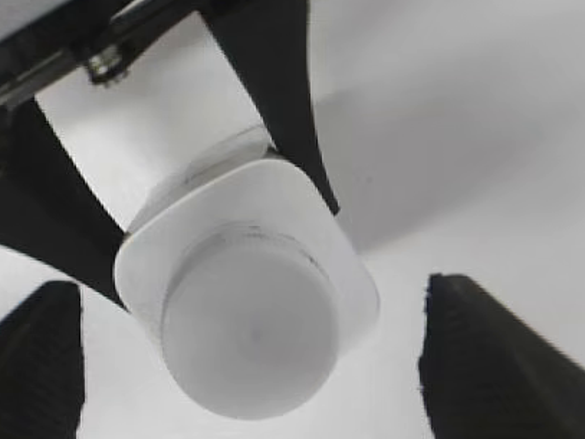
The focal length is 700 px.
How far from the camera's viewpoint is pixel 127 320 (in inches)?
11.77

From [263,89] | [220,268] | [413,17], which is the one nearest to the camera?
[220,268]

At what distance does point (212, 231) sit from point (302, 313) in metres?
0.038

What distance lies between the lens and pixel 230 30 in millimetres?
166

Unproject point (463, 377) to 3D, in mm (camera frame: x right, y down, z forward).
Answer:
(25, 23, 105)

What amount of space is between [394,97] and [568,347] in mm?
127

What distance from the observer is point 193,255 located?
164 millimetres

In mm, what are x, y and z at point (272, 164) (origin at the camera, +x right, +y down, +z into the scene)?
(-5, -14, 185)

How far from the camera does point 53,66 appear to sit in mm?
172

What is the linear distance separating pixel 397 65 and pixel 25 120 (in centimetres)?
15.8

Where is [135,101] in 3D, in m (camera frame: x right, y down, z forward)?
(-0.066, -0.050, 0.292)

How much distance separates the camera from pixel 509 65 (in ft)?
0.952

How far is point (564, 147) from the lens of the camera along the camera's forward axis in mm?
294

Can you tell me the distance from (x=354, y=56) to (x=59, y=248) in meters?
0.159

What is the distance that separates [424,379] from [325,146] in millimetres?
182

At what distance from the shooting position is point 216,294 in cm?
15.3

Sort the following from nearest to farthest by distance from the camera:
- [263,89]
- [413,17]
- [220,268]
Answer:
[220,268] < [263,89] < [413,17]

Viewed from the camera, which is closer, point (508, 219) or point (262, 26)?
point (262, 26)

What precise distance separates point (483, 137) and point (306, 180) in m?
0.135

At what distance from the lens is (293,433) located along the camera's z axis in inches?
11.98

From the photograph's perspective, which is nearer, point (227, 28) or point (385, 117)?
point (227, 28)

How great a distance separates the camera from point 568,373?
9.0cm
